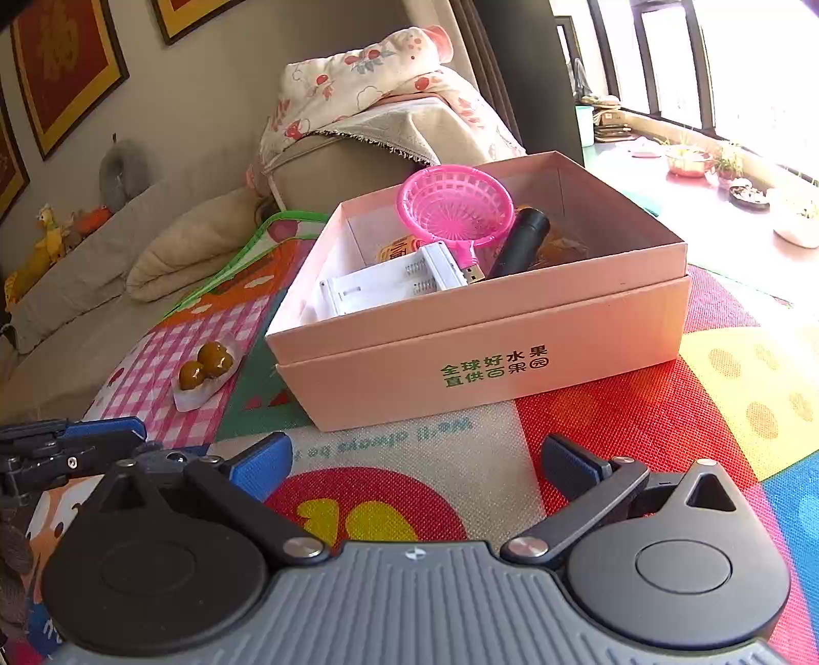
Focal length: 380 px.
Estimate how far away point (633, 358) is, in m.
0.17
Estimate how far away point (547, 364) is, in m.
0.17
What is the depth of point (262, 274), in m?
0.43
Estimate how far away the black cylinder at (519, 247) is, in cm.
22.2
